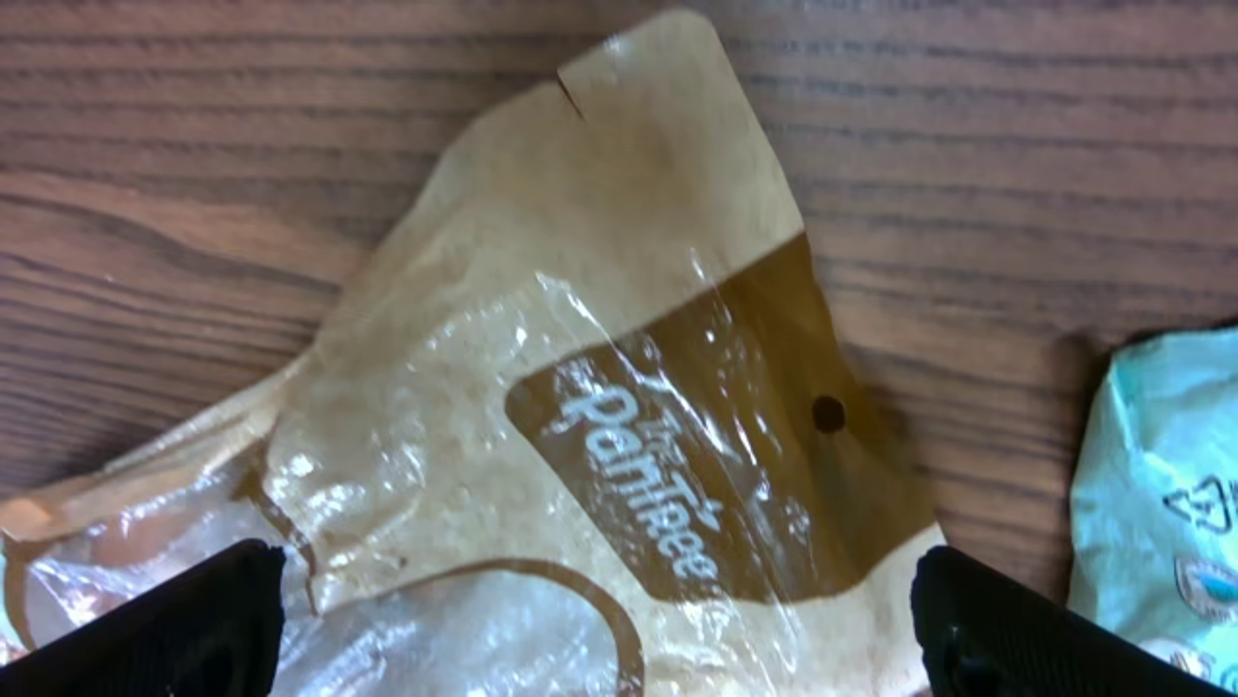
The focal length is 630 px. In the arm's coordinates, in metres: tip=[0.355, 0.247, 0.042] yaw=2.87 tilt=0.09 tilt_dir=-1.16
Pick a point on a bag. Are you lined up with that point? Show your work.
Bag: pixel (639, 446)
Where the gripper would land: (622, 469)
Offset right in the picture ≈ 0.003 m
Offset up in the picture ≈ 0.006 m
Picture right, in the arm's axes = (cos(yaw), sin(yaw)) = (cos(2.87), sin(2.87)) = (-0.963, 0.268)
Picture up, in the arm's axes = (-sin(yaw), cos(yaw)) = (-0.268, -0.963)
Move = offset right × picture right + offset up × picture up = 0.003 × (-0.963, 0.268) + 0.006 × (-0.268, -0.963) = (-0.004, -0.005) m
Goal = tip + move = (0.355, 0.247) + (-0.004, -0.005) = (0.351, 0.242) m
Distance to move = √((-0.004)² + (-0.005)²) = 0.006 m
Lined up (within 0.02 m)? 0.006 < 0.02, so yes
